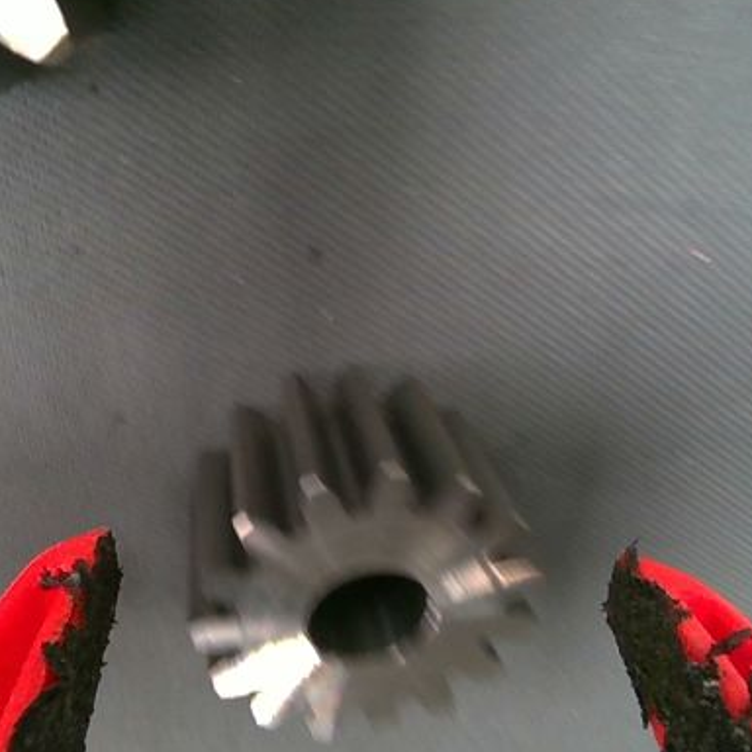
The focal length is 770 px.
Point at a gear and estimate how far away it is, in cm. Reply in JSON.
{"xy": [361, 576], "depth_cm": 9.7}
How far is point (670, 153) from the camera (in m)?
0.095
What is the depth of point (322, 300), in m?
0.100
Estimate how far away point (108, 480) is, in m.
0.110
